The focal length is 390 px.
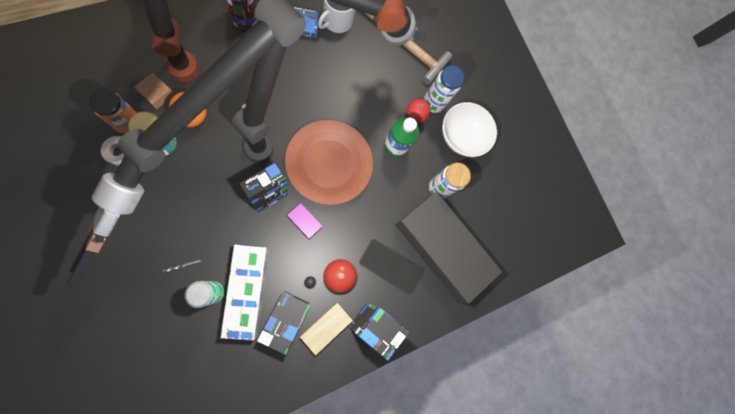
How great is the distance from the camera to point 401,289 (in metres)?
1.002

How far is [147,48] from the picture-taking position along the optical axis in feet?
3.324

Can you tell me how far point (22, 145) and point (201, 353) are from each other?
644 mm

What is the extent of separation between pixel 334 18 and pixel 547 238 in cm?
83.7

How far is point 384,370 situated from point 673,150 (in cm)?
205.2

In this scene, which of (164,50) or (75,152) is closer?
(164,50)

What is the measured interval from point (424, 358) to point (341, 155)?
119.6 centimetres

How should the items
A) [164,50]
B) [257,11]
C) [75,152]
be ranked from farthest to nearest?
1. [75,152]
2. [164,50]
3. [257,11]

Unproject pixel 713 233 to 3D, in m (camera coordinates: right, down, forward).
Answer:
(1.938, 0.149, 2.203)

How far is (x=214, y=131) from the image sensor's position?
1.002 meters

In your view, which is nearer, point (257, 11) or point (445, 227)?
point (257, 11)

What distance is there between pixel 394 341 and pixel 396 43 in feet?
2.147

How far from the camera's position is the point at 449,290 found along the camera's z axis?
1.015 meters

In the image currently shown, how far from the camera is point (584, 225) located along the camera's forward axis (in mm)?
1122

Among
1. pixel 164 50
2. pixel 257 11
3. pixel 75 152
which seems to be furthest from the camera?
pixel 75 152

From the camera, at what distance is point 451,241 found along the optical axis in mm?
974

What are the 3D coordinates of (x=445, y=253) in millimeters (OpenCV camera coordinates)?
(193, 114, 966)

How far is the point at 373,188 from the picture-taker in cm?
104.2

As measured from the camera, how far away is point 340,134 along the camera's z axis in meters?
1.042

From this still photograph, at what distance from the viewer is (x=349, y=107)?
1072mm

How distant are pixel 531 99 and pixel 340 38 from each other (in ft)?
1.933

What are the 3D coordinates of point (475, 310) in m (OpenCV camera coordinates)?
(0.282, 0.271, 1.026)
